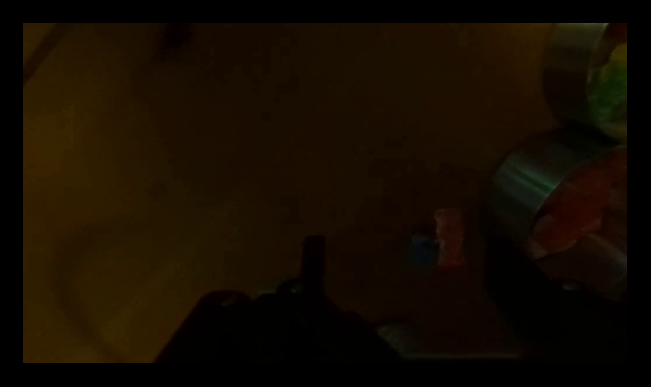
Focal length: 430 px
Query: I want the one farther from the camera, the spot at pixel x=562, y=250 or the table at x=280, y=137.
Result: The spot at pixel x=562, y=250
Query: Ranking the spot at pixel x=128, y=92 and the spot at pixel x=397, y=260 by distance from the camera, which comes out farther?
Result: The spot at pixel x=397, y=260
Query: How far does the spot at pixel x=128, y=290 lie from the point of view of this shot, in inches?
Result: 7.0 inches
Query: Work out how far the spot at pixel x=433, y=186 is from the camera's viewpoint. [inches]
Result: 7.4 inches
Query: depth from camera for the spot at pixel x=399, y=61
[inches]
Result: 6.4 inches
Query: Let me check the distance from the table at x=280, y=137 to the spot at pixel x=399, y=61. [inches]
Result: 2.1 inches
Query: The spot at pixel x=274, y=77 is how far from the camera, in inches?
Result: 6.1 inches
